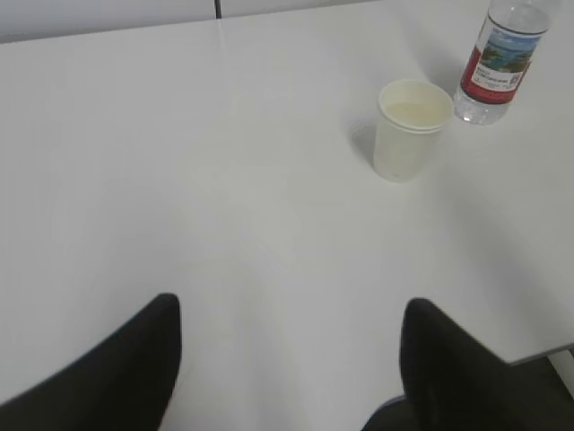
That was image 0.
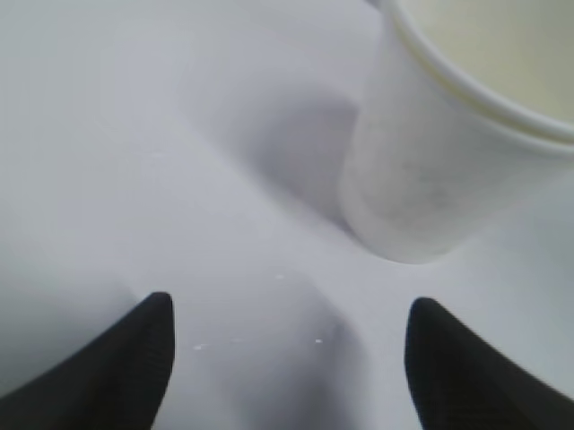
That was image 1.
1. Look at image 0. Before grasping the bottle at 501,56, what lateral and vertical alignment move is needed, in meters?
right 0.214, up 0.047
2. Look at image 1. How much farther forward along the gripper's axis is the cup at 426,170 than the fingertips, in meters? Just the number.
0.015
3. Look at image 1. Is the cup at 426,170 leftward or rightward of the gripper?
right
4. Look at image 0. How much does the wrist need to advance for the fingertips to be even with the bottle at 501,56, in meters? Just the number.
0.376
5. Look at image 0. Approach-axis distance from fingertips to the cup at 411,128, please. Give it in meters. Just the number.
0.295
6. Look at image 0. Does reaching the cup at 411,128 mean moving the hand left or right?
right
